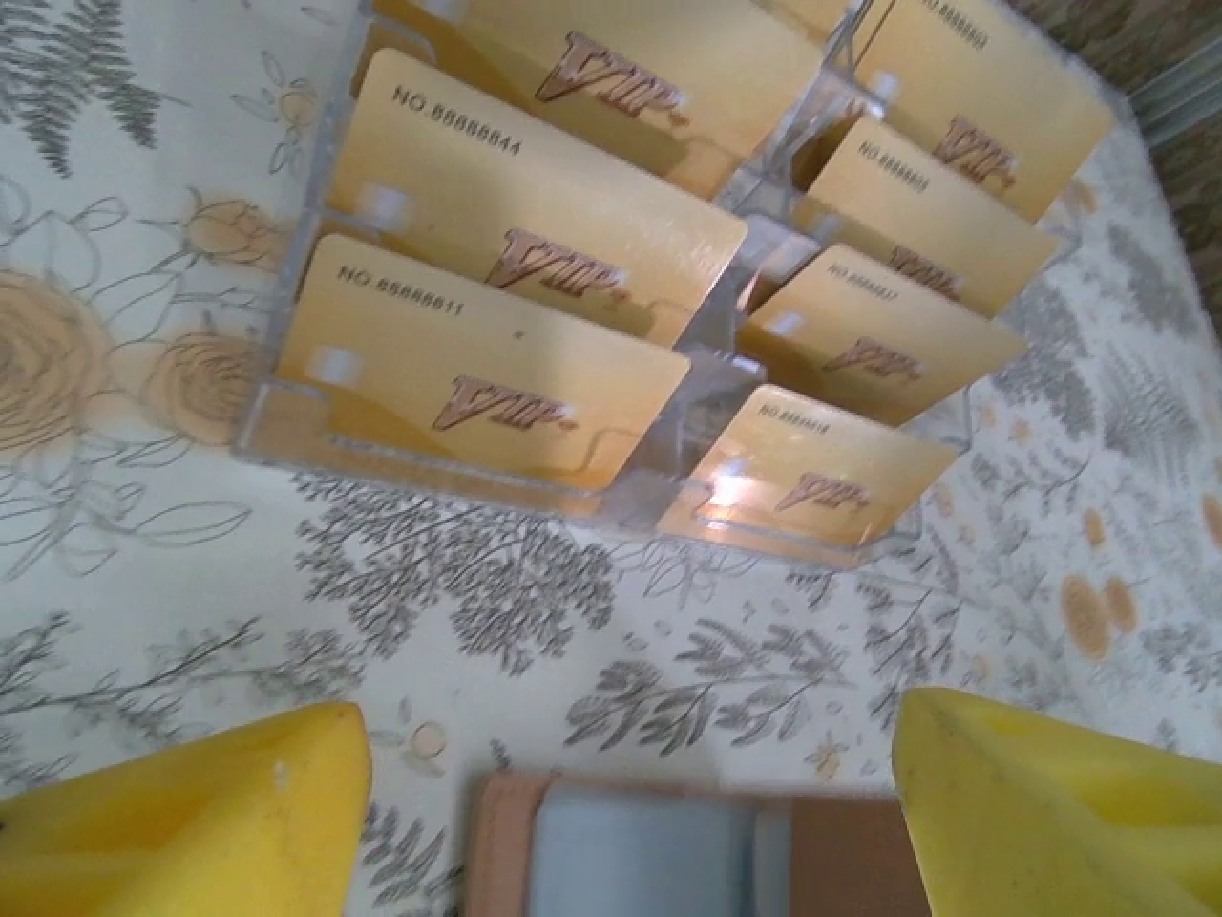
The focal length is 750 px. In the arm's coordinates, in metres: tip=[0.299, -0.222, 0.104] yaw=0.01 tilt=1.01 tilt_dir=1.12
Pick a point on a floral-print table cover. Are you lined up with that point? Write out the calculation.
Floral-print table cover: at (193, 593)
Going straight down, the gripper lands at: (396, 752)
Error right in the picture: about -0.045 m
Error up in the picture: about 0.029 m
Picture right, in the arm's axes = (cos(yaw), sin(yaw)) = (cos(0.01), sin(0.01)) = (1.000, 0.010)
Picture up, in the arm's axes = (-sin(yaw), cos(yaw)) = (-0.010, 1.000)
Move = error right * picture right + error up * picture up = -0.045 * (1.000, 0.010) + 0.029 * (-0.010, 1.000) = (-0.045, 0.029) m
Target = tip + move = (0.299, -0.222) + (-0.045, 0.029) = (0.254, -0.193) m
Distance to move = sqrt((-0.045)^2 + 0.029^2) = 0.054 m
Lined up (within 0.02 m)? 0.054 >= 0.02, so no
